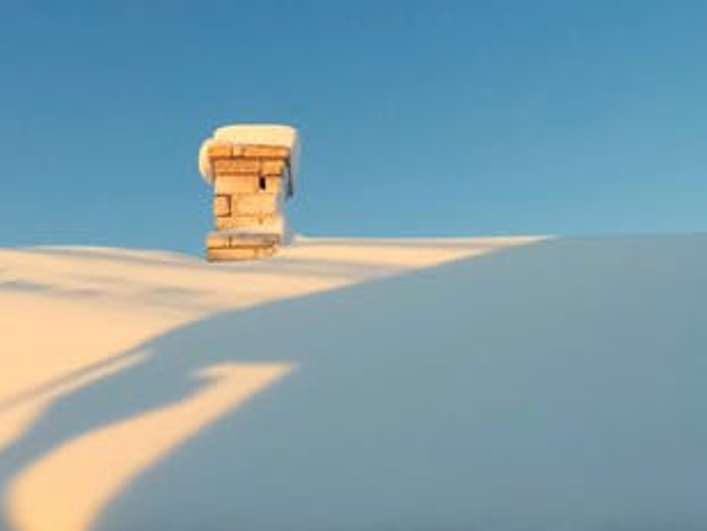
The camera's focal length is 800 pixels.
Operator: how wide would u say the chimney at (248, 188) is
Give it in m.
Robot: 0.539 metres.
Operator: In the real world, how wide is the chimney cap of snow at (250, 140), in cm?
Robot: 57.7 centimetres.
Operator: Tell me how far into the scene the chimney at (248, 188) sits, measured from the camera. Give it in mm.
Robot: 4731 millimetres.
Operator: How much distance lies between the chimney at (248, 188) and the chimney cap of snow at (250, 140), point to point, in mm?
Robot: 282 millimetres.
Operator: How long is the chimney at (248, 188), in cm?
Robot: 80.4 centimetres.
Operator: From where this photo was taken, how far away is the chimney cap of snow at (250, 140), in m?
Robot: 4.695 metres.
